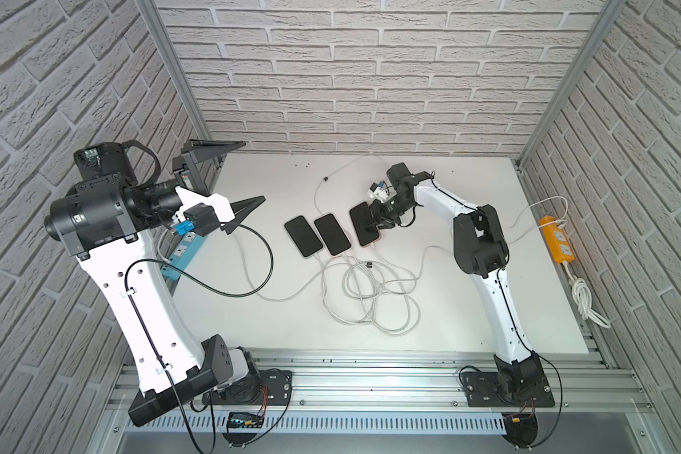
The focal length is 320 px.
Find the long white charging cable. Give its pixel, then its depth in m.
(384, 296), 0.888 m
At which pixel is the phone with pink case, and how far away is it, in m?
(329, 230), 1.018 m
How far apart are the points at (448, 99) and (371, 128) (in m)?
0.28
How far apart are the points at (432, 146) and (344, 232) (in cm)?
49.5
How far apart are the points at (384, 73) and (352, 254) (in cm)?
56.0
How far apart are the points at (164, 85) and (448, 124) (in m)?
0.91
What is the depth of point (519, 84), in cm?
101.8
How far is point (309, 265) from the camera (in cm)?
96.4
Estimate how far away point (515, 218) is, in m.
1.07
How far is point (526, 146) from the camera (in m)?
1.20
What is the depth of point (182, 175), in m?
0.42
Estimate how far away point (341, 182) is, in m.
1.18
